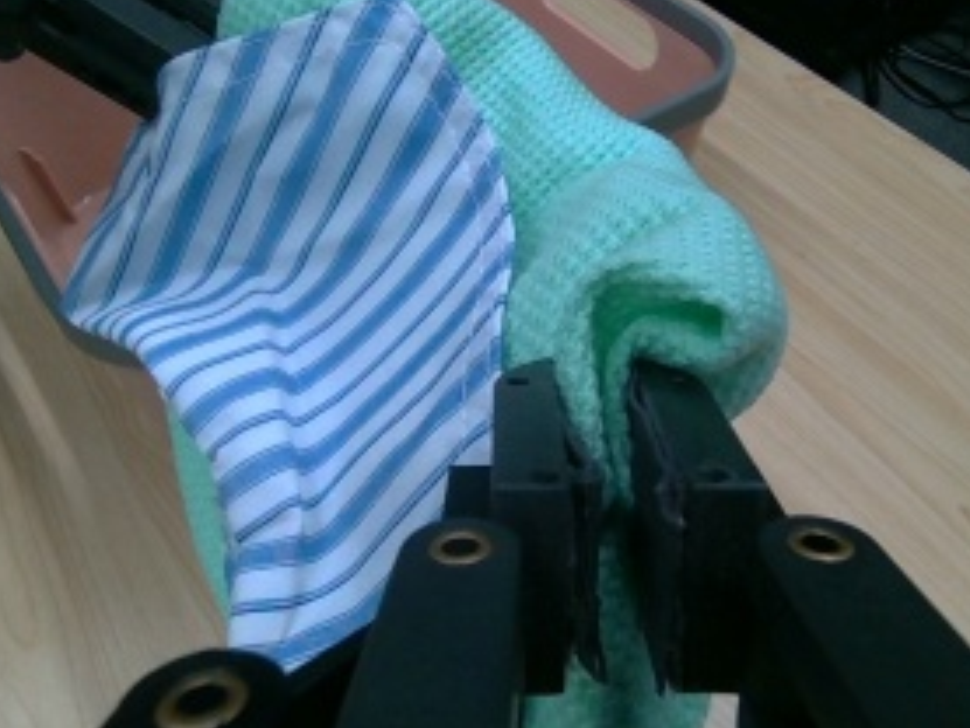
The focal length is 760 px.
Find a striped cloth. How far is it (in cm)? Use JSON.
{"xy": [295, 264], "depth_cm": 15.5}
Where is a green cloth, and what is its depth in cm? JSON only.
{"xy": [646, 281], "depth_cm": 9.6}
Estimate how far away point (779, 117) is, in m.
0.43
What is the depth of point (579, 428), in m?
0.09
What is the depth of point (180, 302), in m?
0.16
